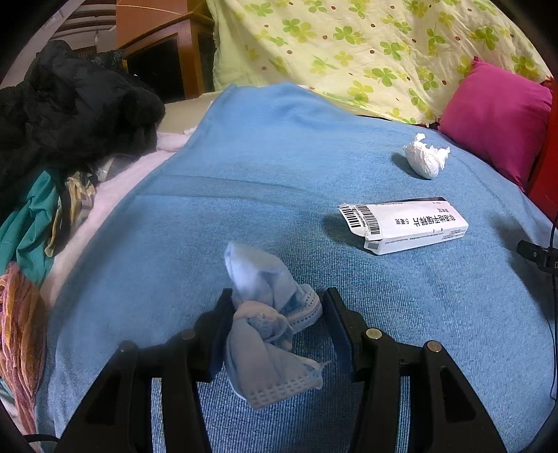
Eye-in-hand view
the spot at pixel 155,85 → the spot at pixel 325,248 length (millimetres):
931
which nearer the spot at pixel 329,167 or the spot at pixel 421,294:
spot at pixel 421,294
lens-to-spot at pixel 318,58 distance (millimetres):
566
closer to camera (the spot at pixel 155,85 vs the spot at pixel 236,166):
spot at pixel 236,166
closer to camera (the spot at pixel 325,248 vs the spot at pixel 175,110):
spot at pixel 325,248
